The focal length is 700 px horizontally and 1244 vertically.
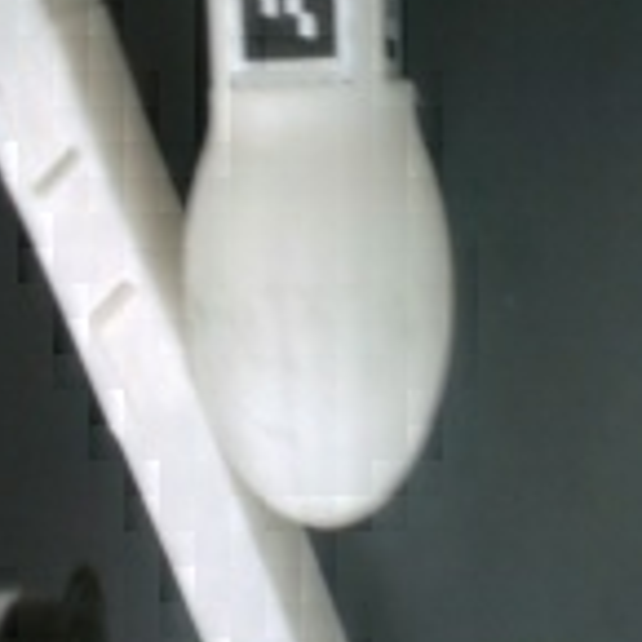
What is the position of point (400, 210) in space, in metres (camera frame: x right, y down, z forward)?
(0.016, -0.012, 0.139)

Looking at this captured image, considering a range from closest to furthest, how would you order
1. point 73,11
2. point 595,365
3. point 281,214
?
point 281,214 → point 73,11 → point 595,365

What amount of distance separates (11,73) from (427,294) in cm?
9.5

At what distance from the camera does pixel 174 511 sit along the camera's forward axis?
0.570ft

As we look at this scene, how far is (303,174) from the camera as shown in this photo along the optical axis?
13.5cm

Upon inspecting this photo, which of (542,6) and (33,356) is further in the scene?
(33,356)

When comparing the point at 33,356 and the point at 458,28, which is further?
the point at 33,356

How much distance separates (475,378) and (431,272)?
5.7 cm

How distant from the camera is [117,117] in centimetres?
17.2

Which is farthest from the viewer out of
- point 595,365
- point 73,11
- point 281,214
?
point 595,365

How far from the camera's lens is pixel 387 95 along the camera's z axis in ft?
0.461

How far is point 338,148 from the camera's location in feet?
0.445

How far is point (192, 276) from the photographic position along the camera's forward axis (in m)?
0.146

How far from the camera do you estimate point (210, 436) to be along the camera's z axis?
170mm

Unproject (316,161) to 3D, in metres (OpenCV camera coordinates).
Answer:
(-0.001, -0.017, 0.135)

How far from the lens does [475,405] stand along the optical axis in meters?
0.195

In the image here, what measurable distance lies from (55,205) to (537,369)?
4.93 inches

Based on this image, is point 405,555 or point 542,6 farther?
point 405,555

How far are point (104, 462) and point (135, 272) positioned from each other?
2.22 inches

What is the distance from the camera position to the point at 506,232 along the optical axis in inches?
7.29

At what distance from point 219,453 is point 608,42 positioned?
114mm

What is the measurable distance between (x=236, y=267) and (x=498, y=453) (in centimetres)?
9.4

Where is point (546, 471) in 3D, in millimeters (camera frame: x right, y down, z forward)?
(64, 24, 196)
